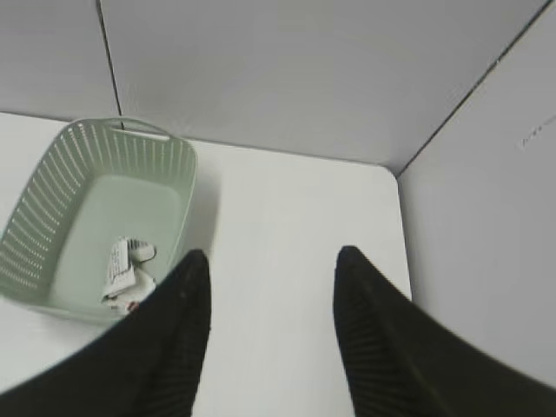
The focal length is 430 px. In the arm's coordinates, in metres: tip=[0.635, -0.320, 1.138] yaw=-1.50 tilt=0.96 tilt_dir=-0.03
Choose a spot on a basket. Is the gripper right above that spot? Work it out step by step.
Basket: pixel (51, 217)
Where the gripper would land: (218, 397)
Offset right in the picture ≈ -0.184 m
Offset up in the picture ≈ 0.168 m
Picture right, in the arm's axes = (cos(yaw), sin(yaw)) = (cos(-1.50), sin(-1.50)) = (0.071, -0.997)
Picture up, in the arm's axes = (-sin(yaw), cos(yaw)) = (0.997, 0.071)
Move = offset right × picture right + offset up × picture up = -0.184 × (0.071, -0.997) + 0.168 × (0.997, 0.071) = (0.154, 0.195) m
Target = tip + move = (0.635, -0.320) + (0.154, 0.195) = (0.789, -0.125) m
Distance to move = √(0.154² + 0.195²) = 0.248 m
Lined up (within 0.02 m)? 0.248 ≥ 0.02, so no
